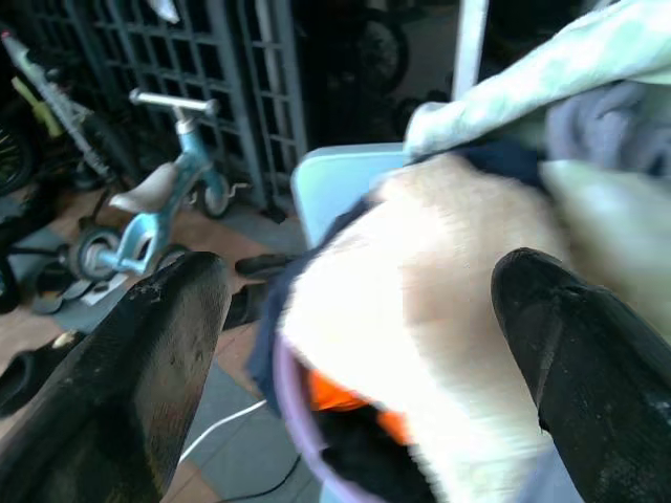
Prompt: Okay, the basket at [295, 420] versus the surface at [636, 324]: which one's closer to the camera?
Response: The surface at [636, 324]

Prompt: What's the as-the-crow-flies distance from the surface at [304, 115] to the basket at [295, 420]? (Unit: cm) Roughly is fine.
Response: 96 cm

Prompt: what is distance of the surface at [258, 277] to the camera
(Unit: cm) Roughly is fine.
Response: 117 cm

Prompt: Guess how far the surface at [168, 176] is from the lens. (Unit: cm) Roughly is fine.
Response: 119 cm

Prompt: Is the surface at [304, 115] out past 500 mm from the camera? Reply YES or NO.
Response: YES

